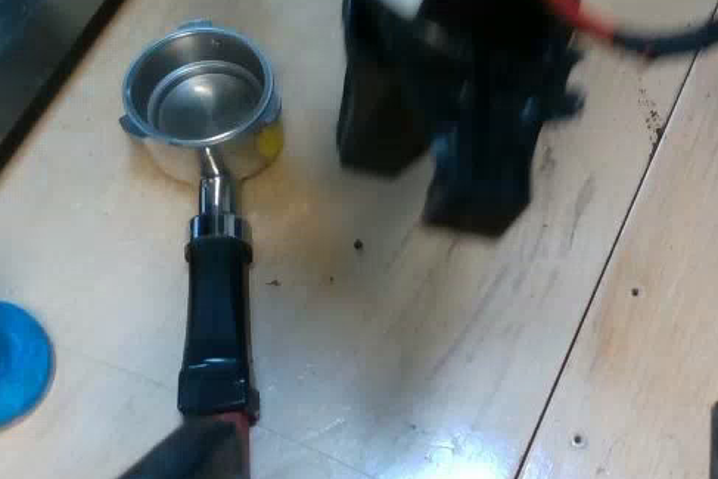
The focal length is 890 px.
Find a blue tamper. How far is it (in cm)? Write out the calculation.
Pixel: (6, 361)
Edges: (15, 304), (15, 420)
Span in pixels = 420 - 304 = 116 px
True span ≈ 4.5 cm
Depth = focal length · true span / span in pixels = 890 · 4.5 / 116 = 34.5 cm
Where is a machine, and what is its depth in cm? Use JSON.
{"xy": [43, 0], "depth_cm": 35.2}
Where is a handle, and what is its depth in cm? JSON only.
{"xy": [217, 324], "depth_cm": 33.5}
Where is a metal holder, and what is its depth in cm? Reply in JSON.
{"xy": [205, 95], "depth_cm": 37.9}
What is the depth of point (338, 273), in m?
0.376
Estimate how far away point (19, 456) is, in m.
0.337
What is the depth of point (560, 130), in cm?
41.1
